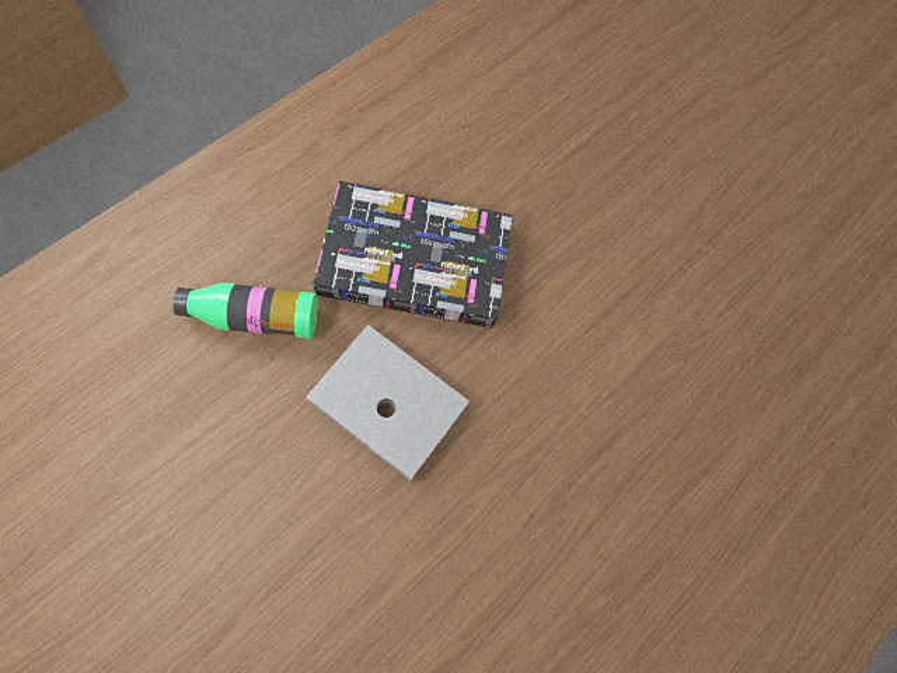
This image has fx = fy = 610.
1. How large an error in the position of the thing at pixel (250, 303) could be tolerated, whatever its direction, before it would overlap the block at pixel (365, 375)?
~0.04 metres.
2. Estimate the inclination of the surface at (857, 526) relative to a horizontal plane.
~0°.
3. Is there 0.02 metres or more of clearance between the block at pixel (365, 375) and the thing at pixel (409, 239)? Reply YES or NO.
YES.
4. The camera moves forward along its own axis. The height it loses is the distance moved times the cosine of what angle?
~19°.
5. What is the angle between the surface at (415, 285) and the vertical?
~90°.
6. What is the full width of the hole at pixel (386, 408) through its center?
~0.02 metres.
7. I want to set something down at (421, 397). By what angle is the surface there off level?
~0°.
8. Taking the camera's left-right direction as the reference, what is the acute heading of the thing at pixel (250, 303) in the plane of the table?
~5°.
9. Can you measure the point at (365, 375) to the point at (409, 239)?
~0.16 metres.
